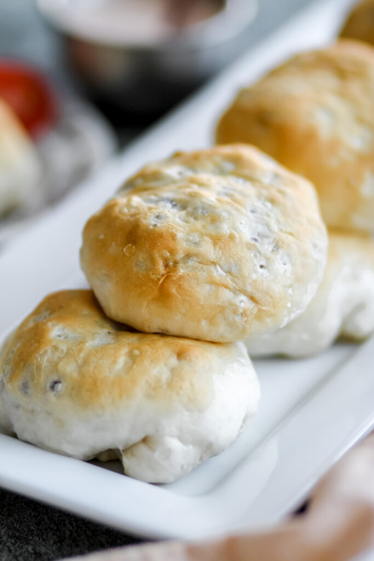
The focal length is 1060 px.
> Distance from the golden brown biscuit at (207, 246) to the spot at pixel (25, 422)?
Around 3.1 inches.
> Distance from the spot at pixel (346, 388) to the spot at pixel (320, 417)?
Around 0.7 inches.
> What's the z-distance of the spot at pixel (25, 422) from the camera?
It's about 12.7 inches away.
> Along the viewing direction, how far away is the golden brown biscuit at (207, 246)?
Maybe 13.1 inches.
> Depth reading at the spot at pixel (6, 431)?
Looks like 13.1 inches.
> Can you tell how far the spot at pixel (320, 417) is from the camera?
Looks like 13.3 inches.
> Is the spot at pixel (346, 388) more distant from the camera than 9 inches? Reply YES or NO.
YES
